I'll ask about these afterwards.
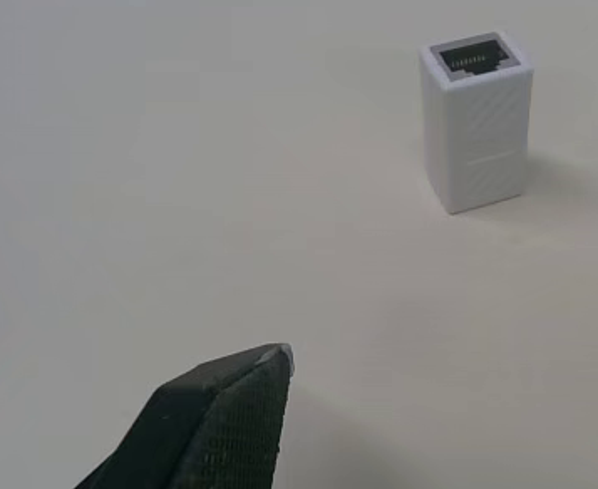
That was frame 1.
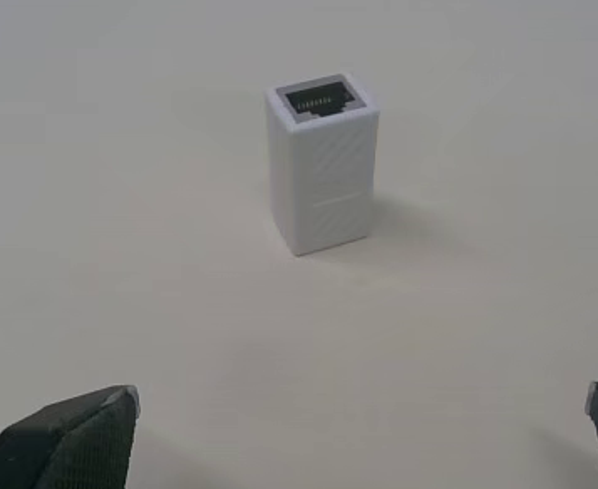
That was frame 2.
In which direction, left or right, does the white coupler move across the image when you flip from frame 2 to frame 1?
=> right
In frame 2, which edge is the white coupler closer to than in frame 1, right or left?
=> left
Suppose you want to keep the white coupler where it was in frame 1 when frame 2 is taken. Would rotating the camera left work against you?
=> no
